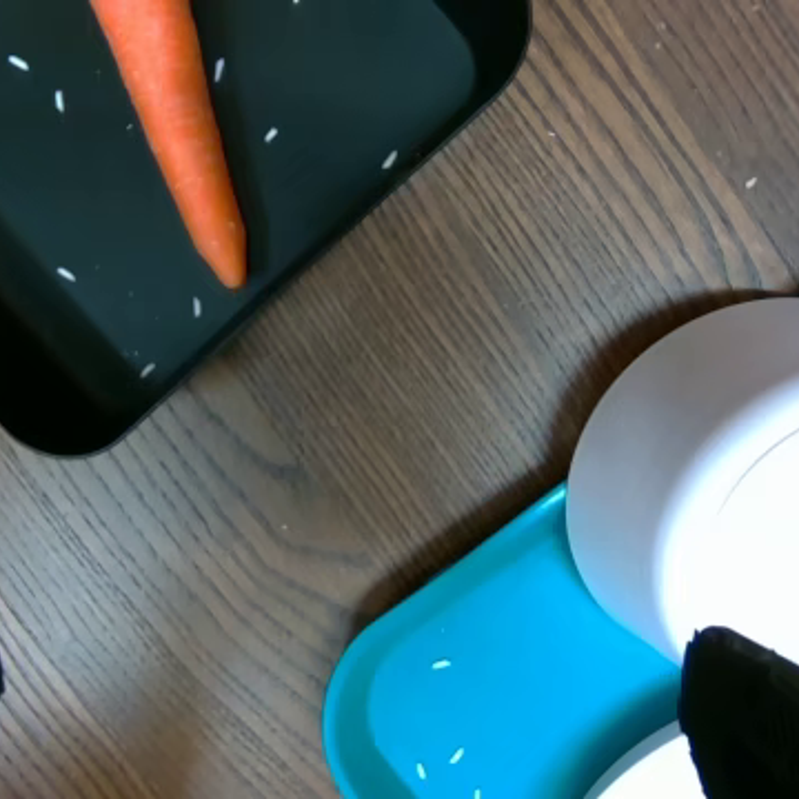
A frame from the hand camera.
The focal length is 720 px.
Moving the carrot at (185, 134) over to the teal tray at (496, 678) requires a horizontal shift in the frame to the right.
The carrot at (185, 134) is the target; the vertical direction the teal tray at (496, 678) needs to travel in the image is up.
